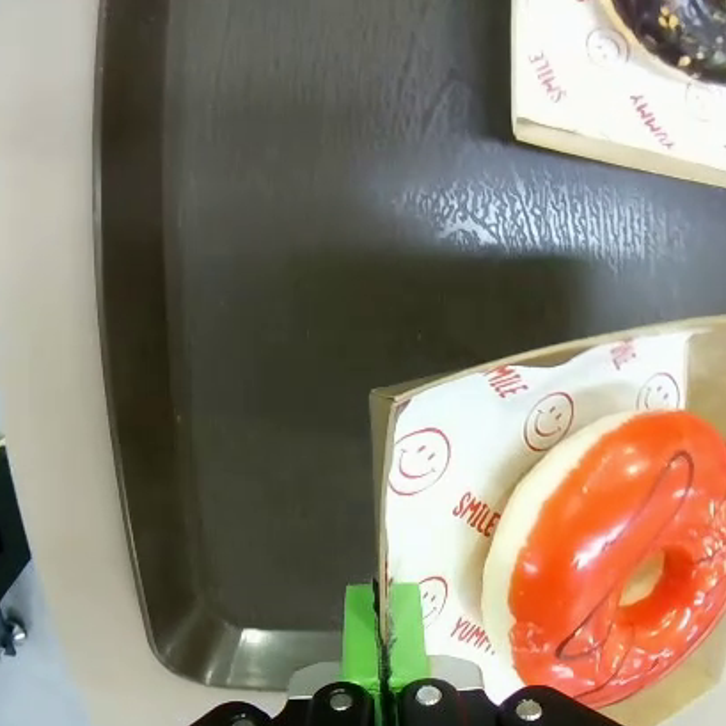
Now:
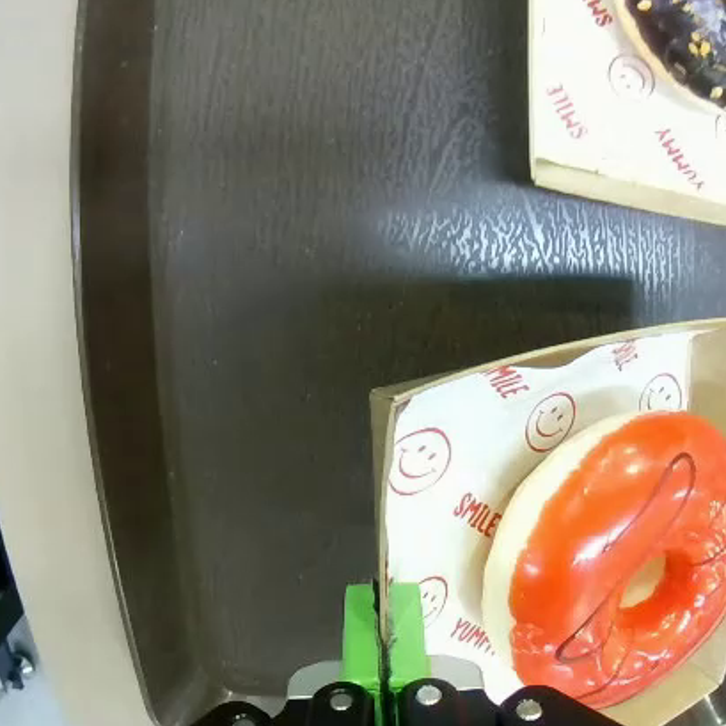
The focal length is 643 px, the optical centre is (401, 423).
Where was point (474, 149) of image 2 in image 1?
[462, 110]
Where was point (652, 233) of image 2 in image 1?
[626, 197]
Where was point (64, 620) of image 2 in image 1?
[69, 556]
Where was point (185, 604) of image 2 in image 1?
[187, 536]
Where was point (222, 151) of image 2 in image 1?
[231, 110]
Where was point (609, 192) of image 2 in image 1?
[586, 149]
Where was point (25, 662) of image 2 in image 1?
[18, 629]
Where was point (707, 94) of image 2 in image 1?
[675, 63]
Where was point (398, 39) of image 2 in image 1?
[394, 10]
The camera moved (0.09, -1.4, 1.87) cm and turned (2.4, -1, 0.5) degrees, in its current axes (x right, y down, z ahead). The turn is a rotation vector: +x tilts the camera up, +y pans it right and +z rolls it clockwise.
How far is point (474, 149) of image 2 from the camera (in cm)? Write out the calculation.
Same point in image 1: (462, 110)
Lens distortion: too large to triangulate
Depth ≈ 20.1 cm
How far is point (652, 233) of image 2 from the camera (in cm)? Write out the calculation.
Same point in image 1: (626, 197)
Lens distortion: too large to triangulate
Depth ≈ 21.2 cm
